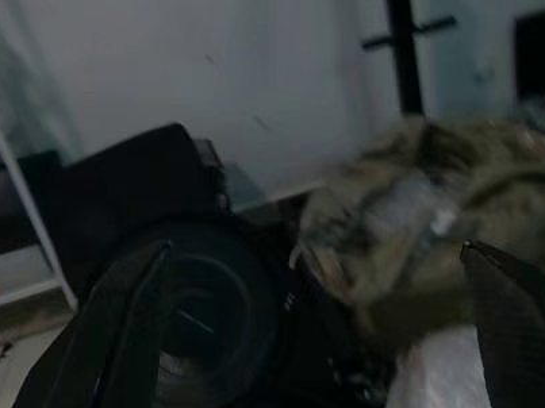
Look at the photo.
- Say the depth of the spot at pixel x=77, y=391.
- 73 millimeters
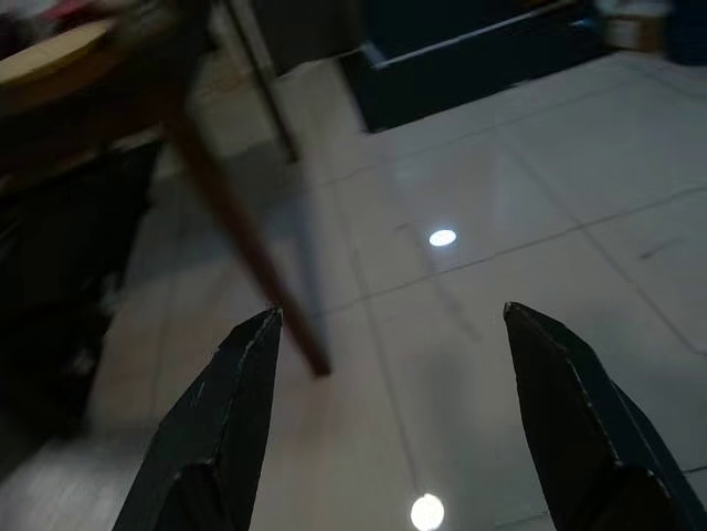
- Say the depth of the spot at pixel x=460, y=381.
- 865 millimeters
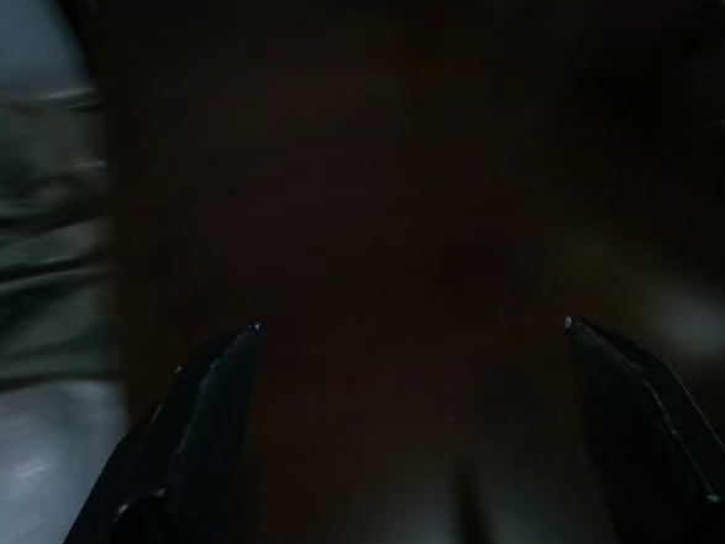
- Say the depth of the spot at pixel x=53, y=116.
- 892 millimeters
